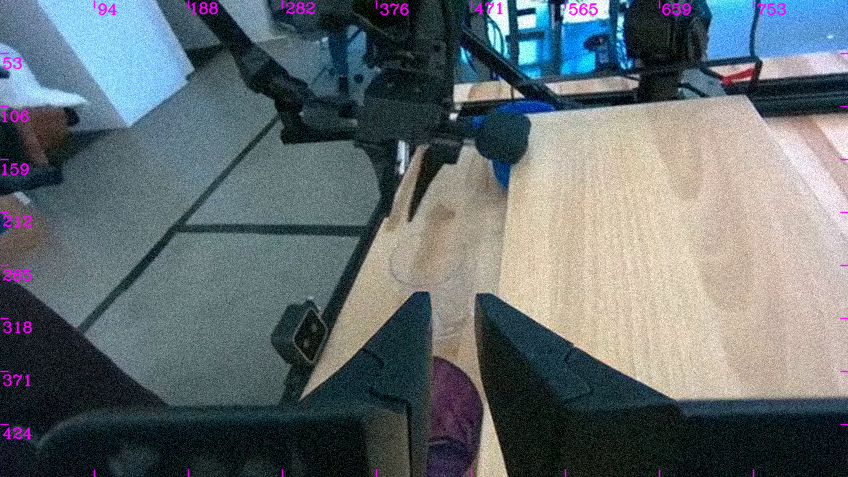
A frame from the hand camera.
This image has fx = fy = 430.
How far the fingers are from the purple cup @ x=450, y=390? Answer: Approx. 181 millimeters
